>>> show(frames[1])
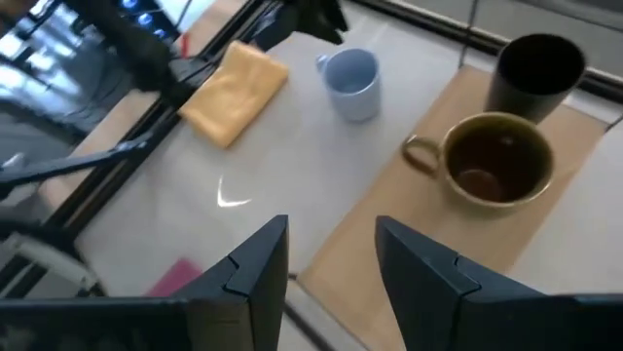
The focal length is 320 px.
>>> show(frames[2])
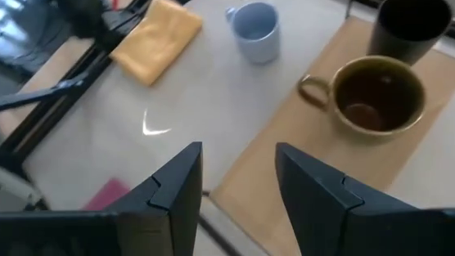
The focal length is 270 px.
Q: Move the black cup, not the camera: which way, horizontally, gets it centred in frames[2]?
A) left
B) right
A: A)
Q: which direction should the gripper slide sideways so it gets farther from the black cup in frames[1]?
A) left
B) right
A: A)
